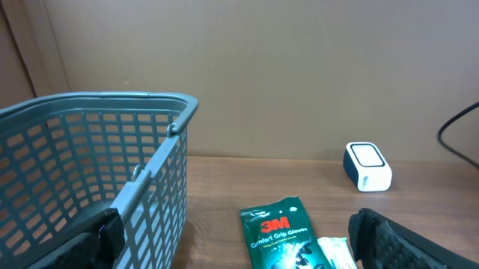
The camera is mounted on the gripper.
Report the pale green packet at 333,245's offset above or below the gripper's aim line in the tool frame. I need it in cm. Down: 30.9 cm.
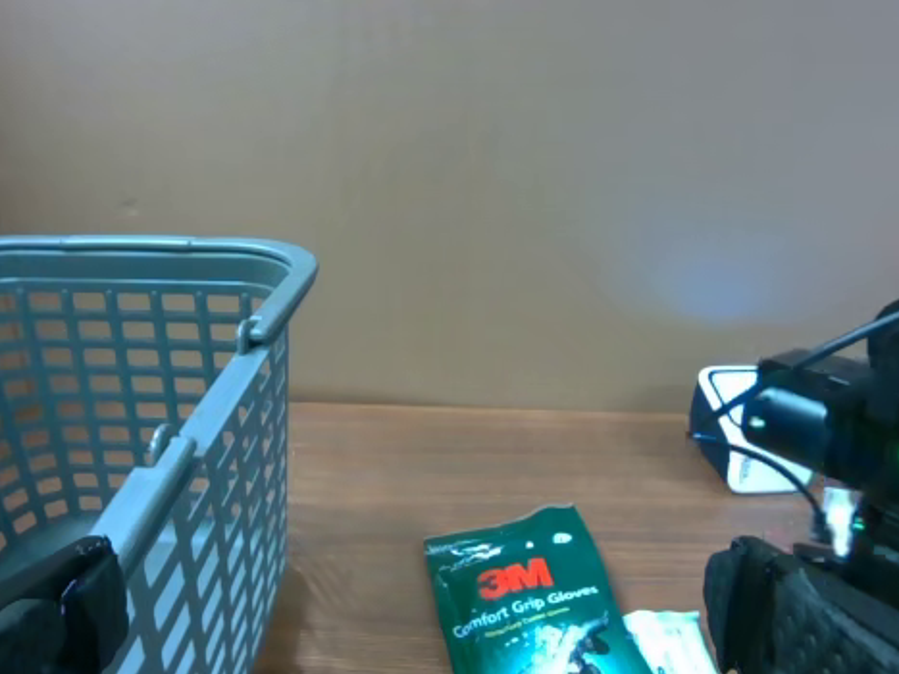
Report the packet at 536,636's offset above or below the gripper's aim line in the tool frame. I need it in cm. Down: 30.2 cm.
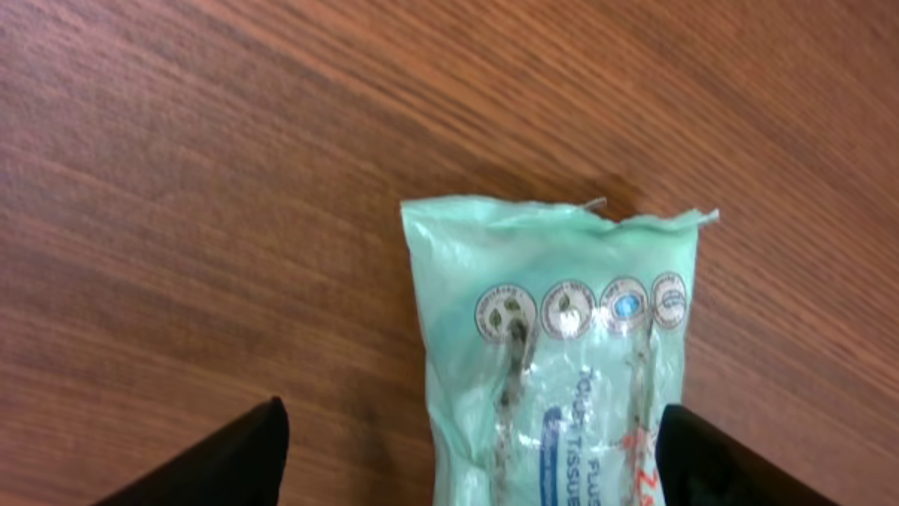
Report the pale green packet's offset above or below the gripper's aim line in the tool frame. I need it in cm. Up: 2.1 cm.
